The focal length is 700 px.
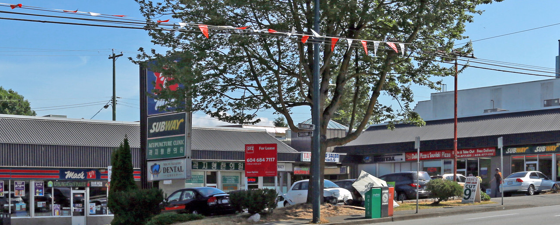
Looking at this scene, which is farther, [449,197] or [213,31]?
[449,197]

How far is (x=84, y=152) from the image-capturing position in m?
35.9

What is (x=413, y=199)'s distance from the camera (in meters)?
34.6

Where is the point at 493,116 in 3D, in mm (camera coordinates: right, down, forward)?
(14587, 256, 48031)

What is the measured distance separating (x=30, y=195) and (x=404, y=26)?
21.3m

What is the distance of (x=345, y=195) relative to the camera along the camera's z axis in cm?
3050

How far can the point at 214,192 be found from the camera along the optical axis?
25.9m

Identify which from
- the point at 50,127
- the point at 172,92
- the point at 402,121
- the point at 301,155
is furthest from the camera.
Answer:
the point at 301,155

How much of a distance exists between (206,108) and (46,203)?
15186 millimetres

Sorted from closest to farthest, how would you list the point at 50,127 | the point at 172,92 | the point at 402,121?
the point at 172,92 < the point at 402,121 < the point at 50,127

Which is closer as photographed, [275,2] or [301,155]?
[275,2]

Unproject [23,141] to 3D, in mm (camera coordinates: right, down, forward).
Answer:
(-12605, 1407, 34329)

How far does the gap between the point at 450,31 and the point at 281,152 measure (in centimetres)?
2099

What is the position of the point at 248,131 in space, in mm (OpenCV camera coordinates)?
(-2047, 1229, 45277)

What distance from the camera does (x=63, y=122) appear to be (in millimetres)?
37884

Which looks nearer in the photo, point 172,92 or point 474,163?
point 172,92

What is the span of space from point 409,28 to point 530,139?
23.4 metres

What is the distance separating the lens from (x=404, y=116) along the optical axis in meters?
26.5

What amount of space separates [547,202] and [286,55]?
41.8 feet

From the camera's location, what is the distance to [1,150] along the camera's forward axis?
1305 inches

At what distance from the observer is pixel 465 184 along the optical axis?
28.5 m

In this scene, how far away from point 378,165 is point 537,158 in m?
12.3

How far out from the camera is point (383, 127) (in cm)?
5453
